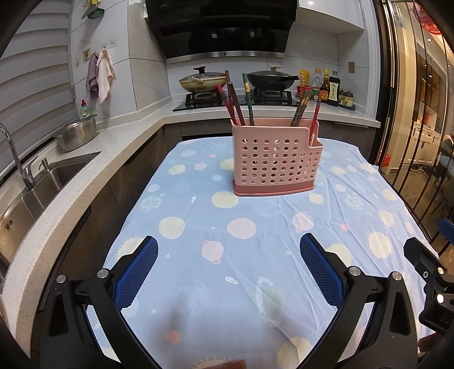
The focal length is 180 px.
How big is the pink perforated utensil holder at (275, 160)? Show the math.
Actual span ≈ 16.0 cm
Edges: (277, 117), (278, 194)
Span in pixels = √((278 - 277)² + (194 - 117)²) = 77 px
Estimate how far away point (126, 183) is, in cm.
51.9
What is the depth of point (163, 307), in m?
0.18
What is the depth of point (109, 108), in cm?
74.4
